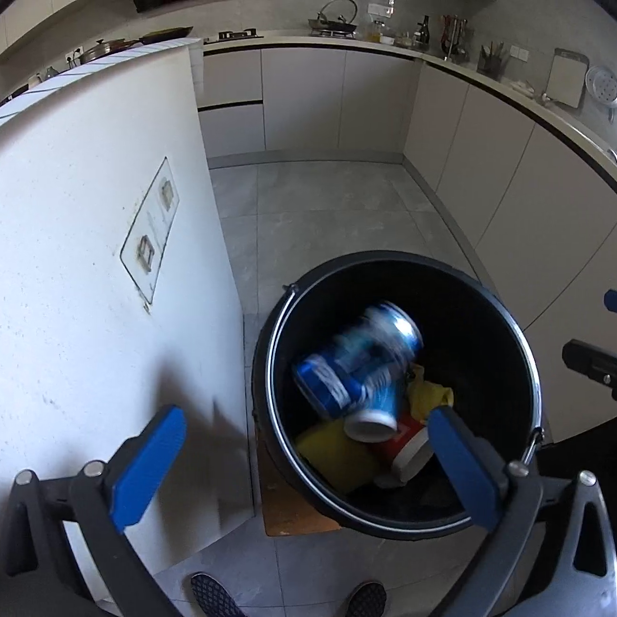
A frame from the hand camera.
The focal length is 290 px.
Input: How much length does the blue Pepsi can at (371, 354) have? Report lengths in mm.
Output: 125 millimetres
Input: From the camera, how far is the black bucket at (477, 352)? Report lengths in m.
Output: 0.261 metres
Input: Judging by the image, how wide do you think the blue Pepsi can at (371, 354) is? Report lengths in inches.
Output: 2.6 inches
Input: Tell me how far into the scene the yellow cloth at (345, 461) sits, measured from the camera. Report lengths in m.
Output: 0.281 metres
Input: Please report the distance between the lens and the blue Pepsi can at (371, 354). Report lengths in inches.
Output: 10.4 inches
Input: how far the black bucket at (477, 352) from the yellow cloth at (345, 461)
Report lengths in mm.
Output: 179 millimetres
